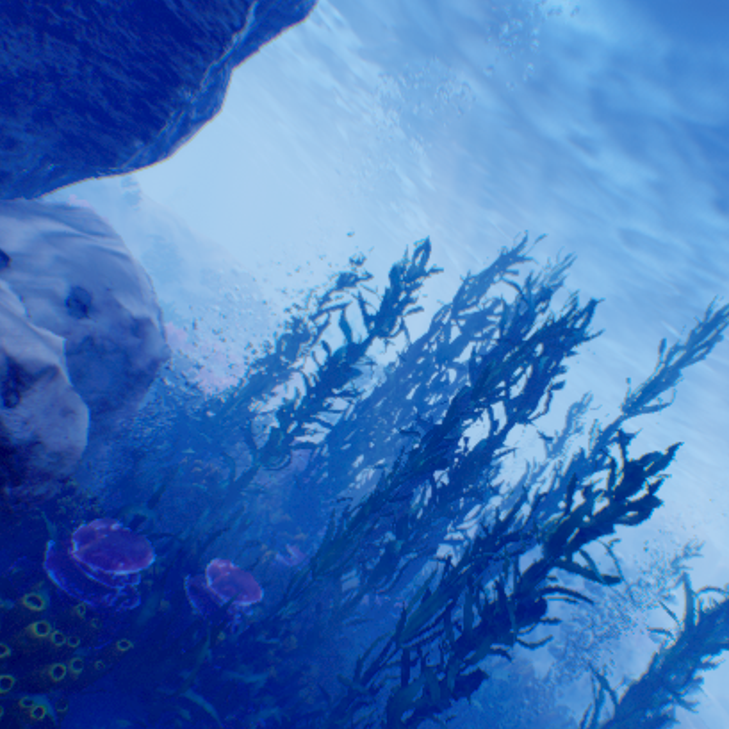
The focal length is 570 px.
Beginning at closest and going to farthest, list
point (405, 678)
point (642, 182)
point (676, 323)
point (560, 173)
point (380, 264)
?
point (405, 678) < point (642, 182) < point (560, 173) < point (676, 323) < point (380, 264)

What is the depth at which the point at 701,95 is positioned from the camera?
11447 mm

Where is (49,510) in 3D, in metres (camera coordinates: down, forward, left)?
(1.51, 6.09, 3.12)

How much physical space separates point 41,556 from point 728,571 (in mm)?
38238

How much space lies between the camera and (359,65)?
24.9 m

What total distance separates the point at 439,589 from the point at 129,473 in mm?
4481

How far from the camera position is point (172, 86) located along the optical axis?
6.89m

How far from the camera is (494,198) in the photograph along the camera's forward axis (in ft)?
82.6

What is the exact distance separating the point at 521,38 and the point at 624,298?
11.8m

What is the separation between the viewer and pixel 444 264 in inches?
1764

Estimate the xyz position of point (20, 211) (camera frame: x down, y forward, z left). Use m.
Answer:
(-1.71, 7.44, 3.90)

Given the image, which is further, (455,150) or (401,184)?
(401,184)

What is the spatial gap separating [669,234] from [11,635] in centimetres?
1766

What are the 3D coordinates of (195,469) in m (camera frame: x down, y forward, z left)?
(1.74, 9.52, 2.66)

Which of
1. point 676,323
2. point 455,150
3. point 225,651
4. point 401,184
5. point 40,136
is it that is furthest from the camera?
point 401,184

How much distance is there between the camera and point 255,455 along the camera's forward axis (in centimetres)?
913

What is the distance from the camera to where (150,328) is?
743 cm

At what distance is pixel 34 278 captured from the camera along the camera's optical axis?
21.5ft

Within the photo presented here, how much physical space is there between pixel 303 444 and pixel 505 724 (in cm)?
651

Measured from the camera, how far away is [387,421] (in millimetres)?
10844

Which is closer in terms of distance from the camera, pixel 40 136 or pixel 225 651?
pixel 225 651

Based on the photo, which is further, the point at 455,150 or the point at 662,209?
the point at 455,150

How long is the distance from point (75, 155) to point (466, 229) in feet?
88.1
